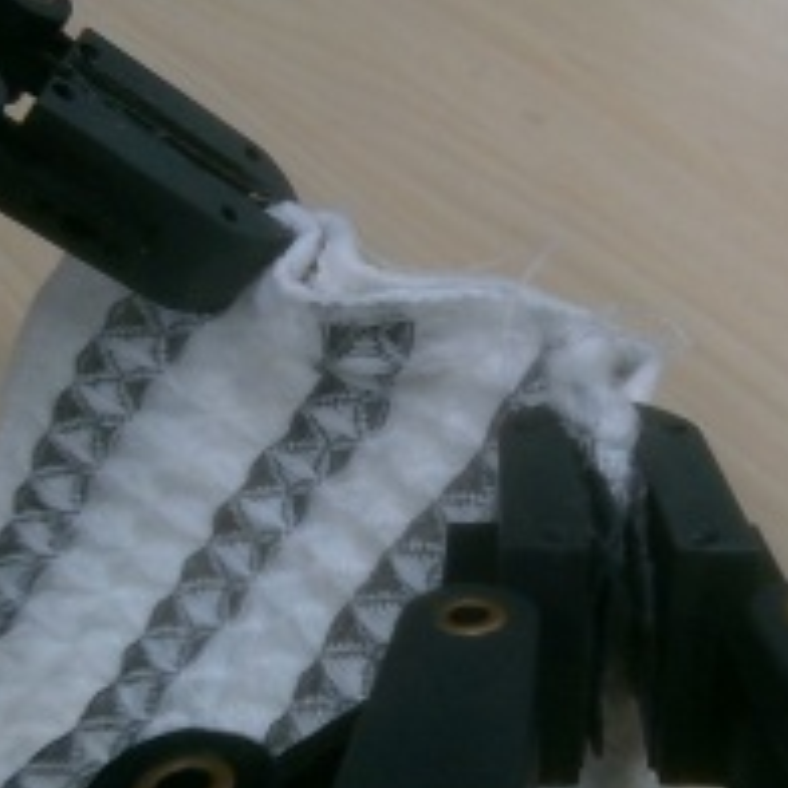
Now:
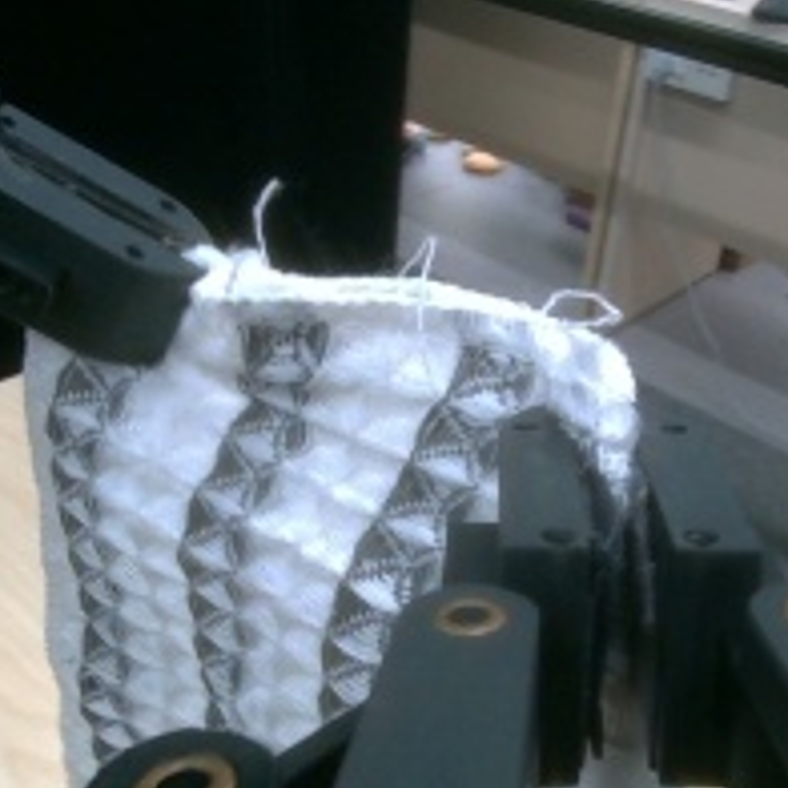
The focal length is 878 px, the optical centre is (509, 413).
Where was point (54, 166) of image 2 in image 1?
moved
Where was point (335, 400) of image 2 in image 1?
moved
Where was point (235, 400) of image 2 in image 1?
moved
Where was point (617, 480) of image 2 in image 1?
moved
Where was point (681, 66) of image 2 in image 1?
out of view
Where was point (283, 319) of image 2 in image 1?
moved
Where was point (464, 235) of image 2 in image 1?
out of view
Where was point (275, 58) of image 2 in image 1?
out of view
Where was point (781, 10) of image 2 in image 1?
out of view
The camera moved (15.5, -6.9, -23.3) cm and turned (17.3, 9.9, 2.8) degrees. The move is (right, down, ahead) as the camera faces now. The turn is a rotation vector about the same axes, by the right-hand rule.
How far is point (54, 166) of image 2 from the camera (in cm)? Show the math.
Same point in image 1: it moved, so can't triangulate
Depth ≈ 14.4 cm
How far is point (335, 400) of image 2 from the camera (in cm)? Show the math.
Same point in image 1: it moved, so can't triangulate
Depth ≈ 13.2 cm
